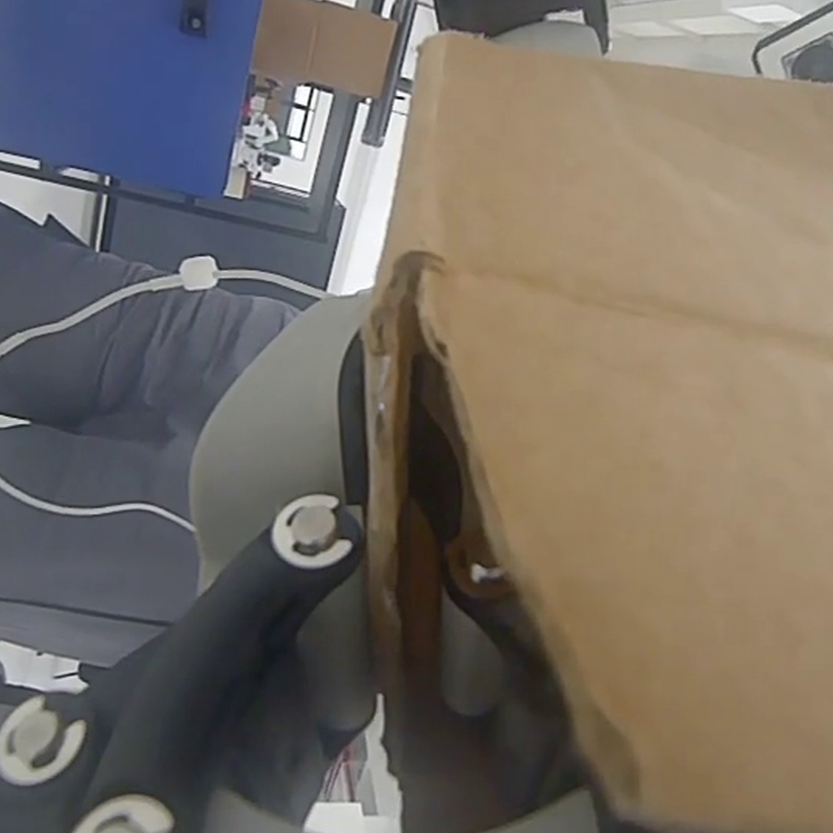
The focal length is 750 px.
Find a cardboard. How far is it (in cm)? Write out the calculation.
Position in the image: (310, 44)
Endpoints: (316, 85), (332, 4)
Apparent size = sqrt((332 - 316)**2 + (85 - 4)**2) = 83 px
True size ~ 8.0 cm
Depth = focal length * true size / apparent size = 750 * 8.0 / 83 = 72.3 cm
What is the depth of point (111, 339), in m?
0.801
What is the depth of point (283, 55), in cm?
75.3
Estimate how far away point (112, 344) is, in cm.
80.0
